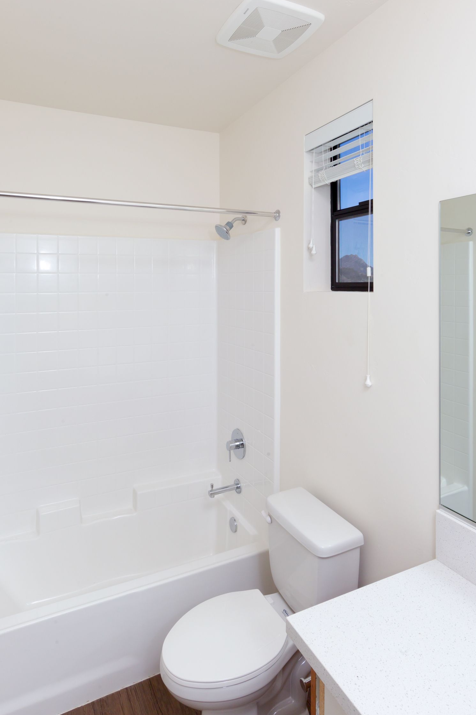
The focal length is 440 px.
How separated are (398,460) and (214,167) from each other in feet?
6.78

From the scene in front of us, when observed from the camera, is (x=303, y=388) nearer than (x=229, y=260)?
Yes

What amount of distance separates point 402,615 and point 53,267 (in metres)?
2.12

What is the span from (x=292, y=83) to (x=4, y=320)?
68.8 inches

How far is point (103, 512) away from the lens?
2.52m

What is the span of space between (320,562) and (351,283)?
1.02 meters

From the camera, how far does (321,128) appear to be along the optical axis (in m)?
1.71

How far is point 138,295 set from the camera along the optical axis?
2.51m

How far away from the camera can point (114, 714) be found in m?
1.74

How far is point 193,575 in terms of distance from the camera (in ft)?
6.17

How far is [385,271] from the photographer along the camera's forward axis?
1.43 metres

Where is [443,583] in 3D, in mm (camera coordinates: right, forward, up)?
(543, 1182, -594)

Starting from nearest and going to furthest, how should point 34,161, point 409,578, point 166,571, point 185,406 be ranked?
point 409,578 → point 166,571 → point 34,161 → point 185,406

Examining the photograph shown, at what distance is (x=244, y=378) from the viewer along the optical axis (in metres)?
2.41

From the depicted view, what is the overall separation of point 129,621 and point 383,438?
1251 mm

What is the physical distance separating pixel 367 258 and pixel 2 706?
83.1 inches

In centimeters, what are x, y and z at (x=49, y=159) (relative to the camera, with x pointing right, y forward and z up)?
(-98, 228, 103)

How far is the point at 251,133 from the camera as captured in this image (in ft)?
7.44

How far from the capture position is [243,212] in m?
2.00

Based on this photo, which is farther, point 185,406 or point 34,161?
point 185,406

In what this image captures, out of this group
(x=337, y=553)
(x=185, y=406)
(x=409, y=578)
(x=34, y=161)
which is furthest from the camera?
(x=185, y=406)

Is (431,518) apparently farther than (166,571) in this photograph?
No

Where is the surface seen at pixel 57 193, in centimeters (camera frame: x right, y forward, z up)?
(-95, 232, 87)
